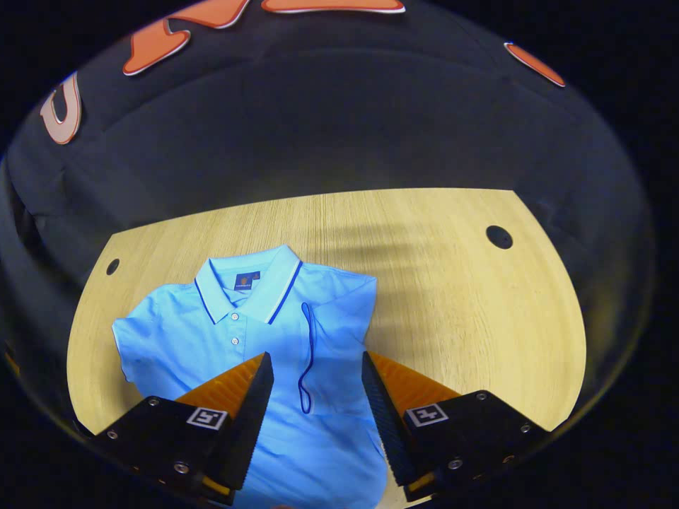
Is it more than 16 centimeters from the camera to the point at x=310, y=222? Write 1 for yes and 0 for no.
1
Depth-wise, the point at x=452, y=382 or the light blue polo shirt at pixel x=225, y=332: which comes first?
point at x=452, y=382
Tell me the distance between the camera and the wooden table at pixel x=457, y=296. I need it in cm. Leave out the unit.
24.9
